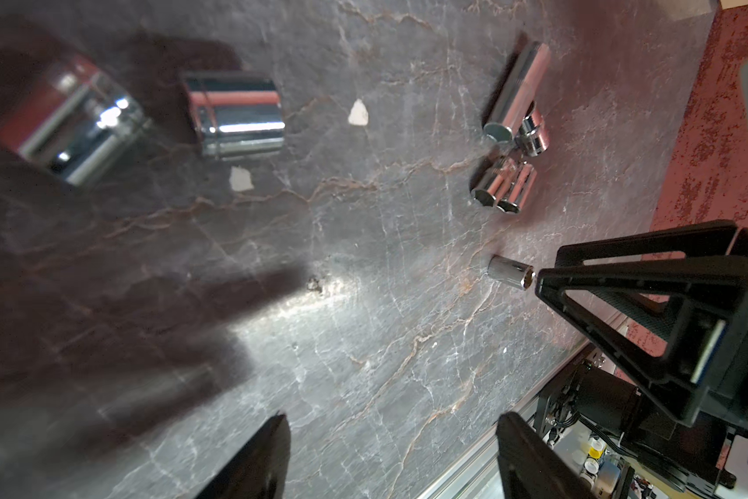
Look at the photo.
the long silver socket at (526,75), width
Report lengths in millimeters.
The long silver socket at (526,75) is roughly 17 mm across.
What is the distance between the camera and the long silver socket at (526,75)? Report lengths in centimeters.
Looking through the camera, the long silver socket at (526,75) is about 15.2 cm away.
